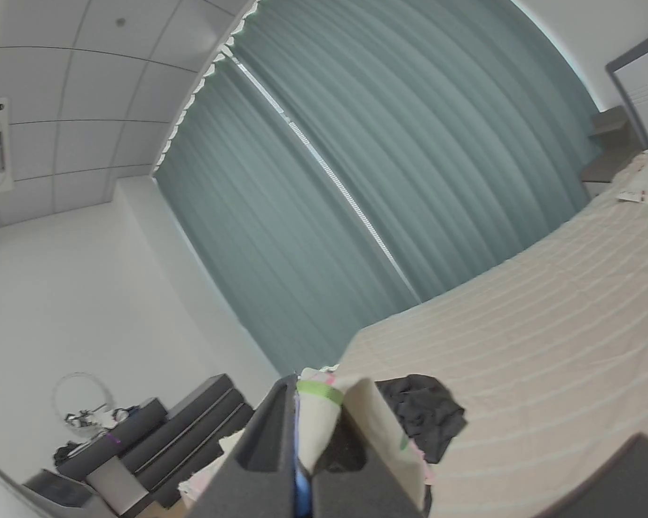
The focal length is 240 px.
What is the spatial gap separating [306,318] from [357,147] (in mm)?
1407

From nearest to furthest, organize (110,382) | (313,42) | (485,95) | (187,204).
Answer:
(485,95), (313,42), (110,382), (187,204)

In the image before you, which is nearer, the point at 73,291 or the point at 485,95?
the point at 485,95

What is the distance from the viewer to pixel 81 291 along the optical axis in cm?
161.6

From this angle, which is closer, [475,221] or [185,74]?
[475,221]

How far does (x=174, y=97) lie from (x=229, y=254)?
5.314 ft

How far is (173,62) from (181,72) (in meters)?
0.14

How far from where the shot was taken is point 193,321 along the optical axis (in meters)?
2.07

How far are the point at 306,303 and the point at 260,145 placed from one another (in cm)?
132.9

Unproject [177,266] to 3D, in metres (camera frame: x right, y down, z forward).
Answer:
(-1.477, 0.083, 2.195)

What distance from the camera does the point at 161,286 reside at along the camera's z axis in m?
2.11

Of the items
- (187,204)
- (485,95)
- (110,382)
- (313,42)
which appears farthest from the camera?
(187,204)

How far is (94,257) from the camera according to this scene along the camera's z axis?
6.024 ft

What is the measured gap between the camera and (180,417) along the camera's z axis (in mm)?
1546

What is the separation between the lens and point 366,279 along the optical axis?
172.2cm

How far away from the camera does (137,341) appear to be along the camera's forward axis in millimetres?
1841

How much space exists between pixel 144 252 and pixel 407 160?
2.51m

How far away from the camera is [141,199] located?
218.2cm

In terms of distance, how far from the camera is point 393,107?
51.32 inches

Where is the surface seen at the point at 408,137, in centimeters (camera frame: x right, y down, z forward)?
(52.1, -71.8, 133.2)

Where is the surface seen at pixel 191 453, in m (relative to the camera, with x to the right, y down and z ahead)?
(-1.000, 1.567, 1.445)

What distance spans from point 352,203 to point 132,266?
2.33 metres
